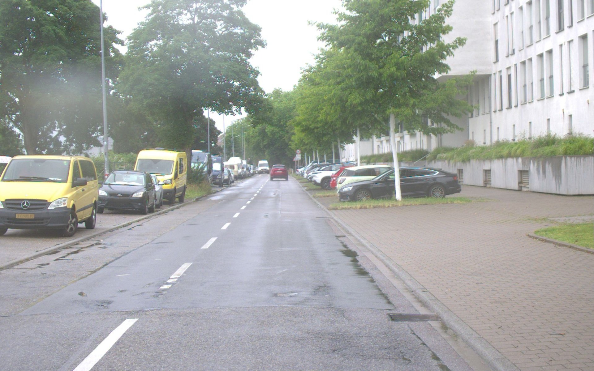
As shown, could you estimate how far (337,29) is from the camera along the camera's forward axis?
36785 mm

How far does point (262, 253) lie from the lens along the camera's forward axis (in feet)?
56.1

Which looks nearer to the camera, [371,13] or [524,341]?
[524,341]

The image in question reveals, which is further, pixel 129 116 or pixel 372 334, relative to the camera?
pixel 129 116

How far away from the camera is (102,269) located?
15.1 m

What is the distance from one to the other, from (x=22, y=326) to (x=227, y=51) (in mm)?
56660

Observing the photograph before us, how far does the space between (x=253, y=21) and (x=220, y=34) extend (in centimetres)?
296

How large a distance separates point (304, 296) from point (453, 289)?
5.76 feet

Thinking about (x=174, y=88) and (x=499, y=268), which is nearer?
(x=499, y=268)

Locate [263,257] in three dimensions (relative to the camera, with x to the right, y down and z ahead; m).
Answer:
(-0.49, 1.17, 16.54)

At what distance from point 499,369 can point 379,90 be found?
28.6 meters

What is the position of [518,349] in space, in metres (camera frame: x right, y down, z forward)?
(1.76, 1.31, 8.35)

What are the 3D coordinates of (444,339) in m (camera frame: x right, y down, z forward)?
(1.25, 1.32, 8.87)

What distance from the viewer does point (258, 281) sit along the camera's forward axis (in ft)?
42.8

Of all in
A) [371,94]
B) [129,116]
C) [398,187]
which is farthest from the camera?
[129,116]

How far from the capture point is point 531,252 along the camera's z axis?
52.5ft

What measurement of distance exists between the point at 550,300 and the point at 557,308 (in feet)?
2.28

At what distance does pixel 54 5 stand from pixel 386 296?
233 feet

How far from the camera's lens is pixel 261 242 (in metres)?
19.3

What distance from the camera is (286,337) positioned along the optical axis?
8919 millimetres

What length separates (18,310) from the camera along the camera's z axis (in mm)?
11277

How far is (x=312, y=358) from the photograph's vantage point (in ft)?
26.4

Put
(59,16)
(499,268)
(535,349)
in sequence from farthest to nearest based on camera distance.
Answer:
1. (59,16)
2. (499,268)
3. (535,349)
